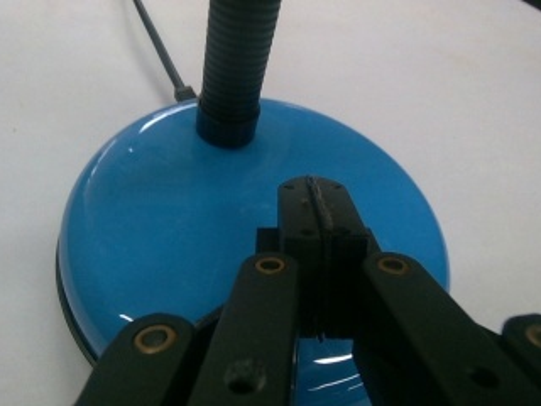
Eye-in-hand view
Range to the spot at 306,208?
9.0 cm.
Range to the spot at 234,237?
11.6 cm.
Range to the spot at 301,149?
15.0 cm.
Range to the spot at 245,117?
13.8 cm.
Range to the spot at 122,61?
21.6 cm.
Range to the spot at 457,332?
5.5 cm.
